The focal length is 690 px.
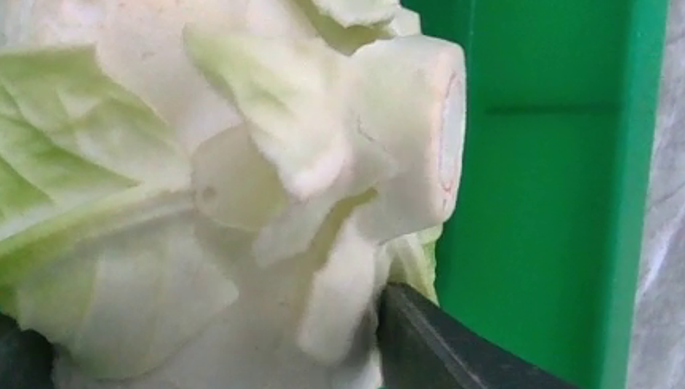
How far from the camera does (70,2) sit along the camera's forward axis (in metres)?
0.102

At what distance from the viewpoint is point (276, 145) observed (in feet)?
0.329

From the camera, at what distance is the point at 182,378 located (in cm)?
11.2

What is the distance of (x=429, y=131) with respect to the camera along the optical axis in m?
0.106

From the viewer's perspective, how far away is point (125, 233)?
10.1cm

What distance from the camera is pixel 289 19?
10.8 cm

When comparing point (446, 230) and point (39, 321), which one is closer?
point (39, 321)

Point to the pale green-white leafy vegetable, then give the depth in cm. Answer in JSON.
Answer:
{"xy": [128, 166], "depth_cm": 9.8}

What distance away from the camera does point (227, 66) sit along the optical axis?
0.101 metres

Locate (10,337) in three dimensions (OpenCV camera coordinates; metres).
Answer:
(-0.052, 0.022, 0.101)

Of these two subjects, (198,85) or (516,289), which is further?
(516,289)

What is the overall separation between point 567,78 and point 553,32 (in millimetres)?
14

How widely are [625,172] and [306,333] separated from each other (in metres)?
0.098

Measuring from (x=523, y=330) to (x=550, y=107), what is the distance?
2.42 inches

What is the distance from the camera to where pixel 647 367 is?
0.279 m

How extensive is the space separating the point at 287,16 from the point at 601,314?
115 mm

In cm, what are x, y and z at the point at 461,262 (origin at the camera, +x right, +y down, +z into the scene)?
(3.6, 2.1, 22.2)

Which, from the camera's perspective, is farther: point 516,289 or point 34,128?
point 516,289
